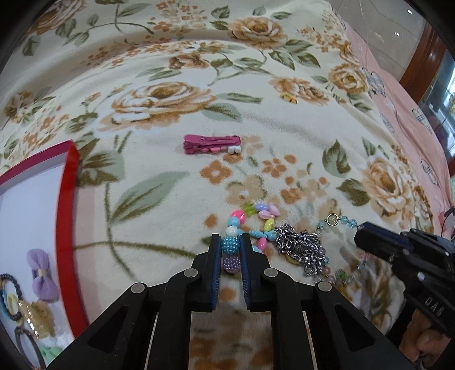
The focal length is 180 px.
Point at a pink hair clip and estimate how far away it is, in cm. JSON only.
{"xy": [195, 143], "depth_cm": 16.4}
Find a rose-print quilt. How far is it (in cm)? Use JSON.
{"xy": [117, 77], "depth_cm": 22.0}
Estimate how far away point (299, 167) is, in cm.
18.1
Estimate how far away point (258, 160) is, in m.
0.177
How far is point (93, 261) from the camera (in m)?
0.104
